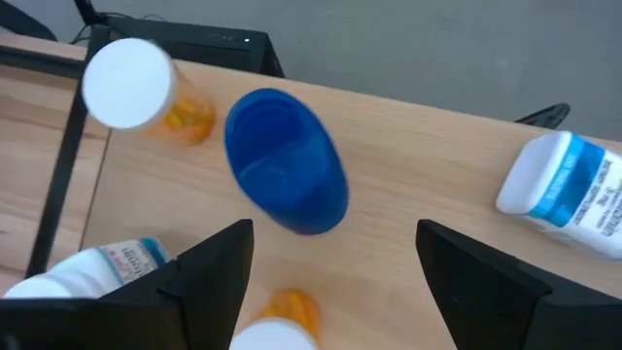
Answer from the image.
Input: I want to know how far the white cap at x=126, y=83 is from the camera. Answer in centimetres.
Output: about 15.6 cm
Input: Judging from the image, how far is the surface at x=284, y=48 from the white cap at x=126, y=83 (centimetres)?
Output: about 119.3 cm
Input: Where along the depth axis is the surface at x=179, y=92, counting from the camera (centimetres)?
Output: about 16.0 cm
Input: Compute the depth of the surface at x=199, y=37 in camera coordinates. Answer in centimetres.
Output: about 75.5 cm
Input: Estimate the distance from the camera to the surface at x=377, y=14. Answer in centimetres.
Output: about 123.6 cm
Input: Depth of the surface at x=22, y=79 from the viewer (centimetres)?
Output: about 39.8 cm
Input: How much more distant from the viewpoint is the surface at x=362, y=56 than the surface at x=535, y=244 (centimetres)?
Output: about 103.0 cm
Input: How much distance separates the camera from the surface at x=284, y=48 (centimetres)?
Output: about 125.3 cm
